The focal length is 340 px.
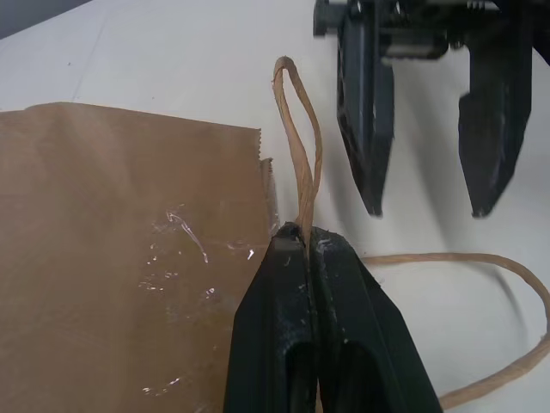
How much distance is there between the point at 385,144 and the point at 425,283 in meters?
0.080

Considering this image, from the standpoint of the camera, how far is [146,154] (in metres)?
0.146

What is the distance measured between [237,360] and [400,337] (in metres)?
0.029

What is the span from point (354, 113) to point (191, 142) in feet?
0.249

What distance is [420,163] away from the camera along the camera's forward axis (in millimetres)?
190

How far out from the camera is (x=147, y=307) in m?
0.112

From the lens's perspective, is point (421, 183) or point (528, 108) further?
point (421, 183)

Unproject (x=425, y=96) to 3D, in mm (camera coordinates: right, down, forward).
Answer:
(93, -70, 210)

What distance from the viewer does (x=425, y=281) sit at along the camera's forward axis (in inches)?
6.18

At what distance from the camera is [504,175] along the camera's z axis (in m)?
0.113

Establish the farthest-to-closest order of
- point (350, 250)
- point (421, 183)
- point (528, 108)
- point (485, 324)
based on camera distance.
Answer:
point (421, 183), point (485, 324), point (528, 108), point (350, 250)

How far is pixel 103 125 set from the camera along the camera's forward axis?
0.145m

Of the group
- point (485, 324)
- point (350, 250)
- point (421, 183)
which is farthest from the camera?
point (421, 183)

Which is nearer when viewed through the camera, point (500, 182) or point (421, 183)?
point (500, 182)

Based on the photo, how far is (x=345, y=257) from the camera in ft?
0.246

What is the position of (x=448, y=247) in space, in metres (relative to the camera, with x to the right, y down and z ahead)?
(0.081, 0.018, 0.161)

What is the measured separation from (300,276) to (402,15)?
10.2 centimetres

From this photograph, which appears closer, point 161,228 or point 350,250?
point 350,250

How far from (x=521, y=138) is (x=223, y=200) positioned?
10.8cm

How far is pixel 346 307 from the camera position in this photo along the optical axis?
63 millimetres

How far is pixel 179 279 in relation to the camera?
4.73 inches

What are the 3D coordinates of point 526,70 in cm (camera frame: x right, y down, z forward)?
(8.1, -4.5, 10.9)

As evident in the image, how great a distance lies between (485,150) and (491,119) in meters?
0.011
